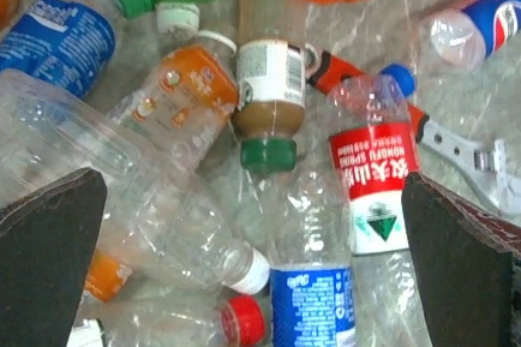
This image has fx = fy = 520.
fingertips to the blue label at column 310, row 293: 20.6 cm
axial distance tip to the green cap at column 268, row 155: 13.0 cm
distance from fingertips to the red cap at column 243, row 323: 22.4 cm
